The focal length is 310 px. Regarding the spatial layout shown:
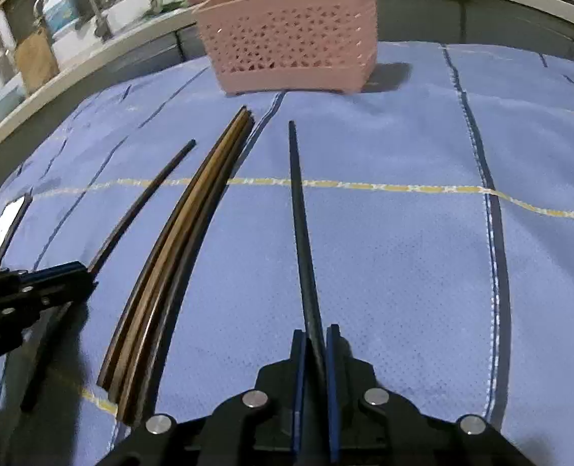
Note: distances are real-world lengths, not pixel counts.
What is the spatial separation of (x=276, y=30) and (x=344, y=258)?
214mm

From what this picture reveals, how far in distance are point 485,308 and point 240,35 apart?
11.34 inches

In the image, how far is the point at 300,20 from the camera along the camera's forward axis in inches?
8.62

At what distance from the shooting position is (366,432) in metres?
0.065

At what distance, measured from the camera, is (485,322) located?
4.22 inches

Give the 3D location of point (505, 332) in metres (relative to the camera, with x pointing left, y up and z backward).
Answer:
(-0.091, -0.040, -0.101)

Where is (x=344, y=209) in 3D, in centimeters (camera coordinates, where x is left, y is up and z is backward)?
(-3.1, 1.3, -16.6)

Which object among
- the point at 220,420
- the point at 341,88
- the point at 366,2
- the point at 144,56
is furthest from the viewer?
the point at 144,56

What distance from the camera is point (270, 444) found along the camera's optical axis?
62 mm

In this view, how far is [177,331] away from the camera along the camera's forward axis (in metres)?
0.143

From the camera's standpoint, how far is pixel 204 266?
0.164m

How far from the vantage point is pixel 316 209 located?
171mm

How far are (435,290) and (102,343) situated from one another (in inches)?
7.03

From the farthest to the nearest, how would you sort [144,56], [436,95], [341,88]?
[144,56]
[341,88]
[436,95]

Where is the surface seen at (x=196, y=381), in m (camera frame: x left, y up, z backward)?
(0.042, -0.066, -0.125)

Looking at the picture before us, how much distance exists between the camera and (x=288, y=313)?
0.445 feet

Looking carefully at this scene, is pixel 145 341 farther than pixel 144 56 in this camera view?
No

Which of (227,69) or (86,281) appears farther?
(227,69)

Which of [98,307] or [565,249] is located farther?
[98,307]

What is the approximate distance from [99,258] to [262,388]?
167 millimetres

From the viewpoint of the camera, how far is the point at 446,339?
0.109 m

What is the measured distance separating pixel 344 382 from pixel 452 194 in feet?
0.400

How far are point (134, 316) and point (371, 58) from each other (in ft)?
0.943
